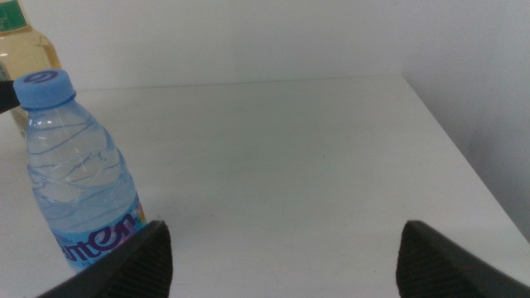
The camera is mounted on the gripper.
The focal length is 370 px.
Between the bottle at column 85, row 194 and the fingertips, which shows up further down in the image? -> In the image, the fingertips appear further down.
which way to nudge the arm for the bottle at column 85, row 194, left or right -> That's left.
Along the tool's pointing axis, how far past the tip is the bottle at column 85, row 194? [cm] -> 12.3 centimeters from the fingertips.
